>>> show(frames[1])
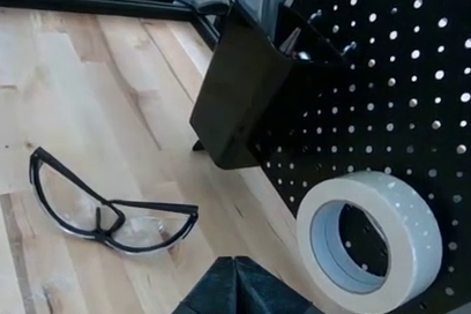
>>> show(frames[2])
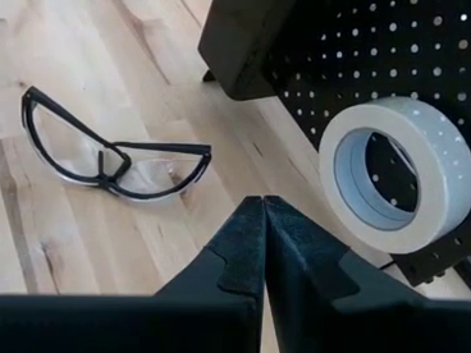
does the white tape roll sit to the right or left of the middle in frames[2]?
right
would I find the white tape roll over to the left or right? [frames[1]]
right
